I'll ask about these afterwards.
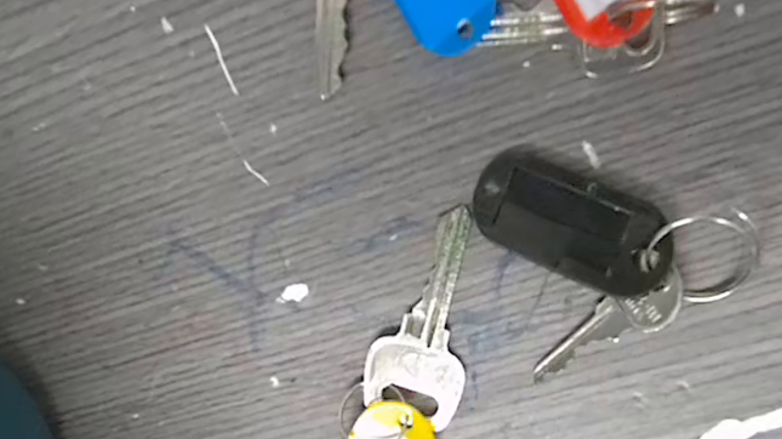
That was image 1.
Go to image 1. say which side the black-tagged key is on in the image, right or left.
right

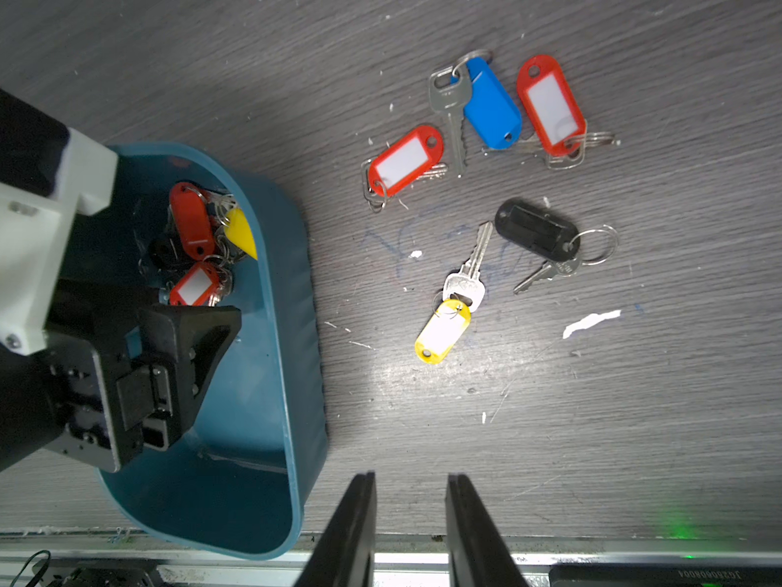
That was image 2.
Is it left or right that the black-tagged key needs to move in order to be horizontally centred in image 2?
left

